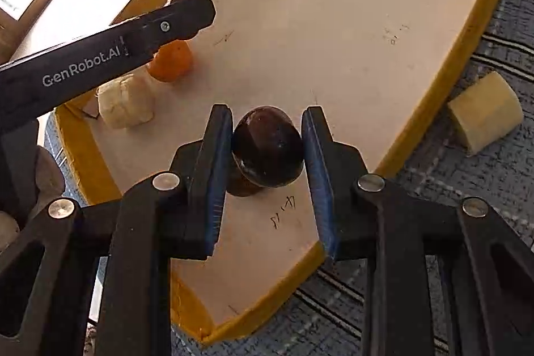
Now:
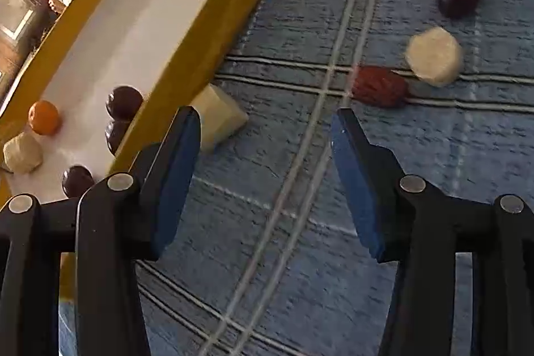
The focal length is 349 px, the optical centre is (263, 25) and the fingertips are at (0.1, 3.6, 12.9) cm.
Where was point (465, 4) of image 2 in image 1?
out of view
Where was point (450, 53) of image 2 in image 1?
out of view
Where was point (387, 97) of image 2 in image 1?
out of view
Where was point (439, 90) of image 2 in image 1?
out of view
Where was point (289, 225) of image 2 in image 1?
out of view
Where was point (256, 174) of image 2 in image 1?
[523, 188]
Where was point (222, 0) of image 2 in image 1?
out of view
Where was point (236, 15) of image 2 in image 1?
out of view
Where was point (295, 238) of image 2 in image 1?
out of view
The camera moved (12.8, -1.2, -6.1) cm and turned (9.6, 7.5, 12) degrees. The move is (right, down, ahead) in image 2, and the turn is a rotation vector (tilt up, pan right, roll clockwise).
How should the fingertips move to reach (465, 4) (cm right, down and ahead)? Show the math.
In image 1: out of view, so can't triangulate
Depth ~ 16.7 cm
Right of the camera ~ 11.1 cm
Down from the camera ~ -1.1 cm
From the fingertips = (right, down, depth) - fingertips = (11.1, -1.1, 16.7) - (0.1, 3.6, 12.9) = (11.0, -4.7, 3.8) cm
Between the fingers? no
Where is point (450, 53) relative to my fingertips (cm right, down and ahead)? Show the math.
In image 1: out of view, so can't triangulate
Depth ~ 15.2 cm
Right of the camera ~ 9.2 cm
Down from the camera ~ 1.3 cm
From the fingertips = (right, down, depth) - fingertips = (9.2, 1.3, 15.2) - (0.1, 3.6, 12.9) = (9.1, -2.3, 2.3) cm
Between the fingers? no
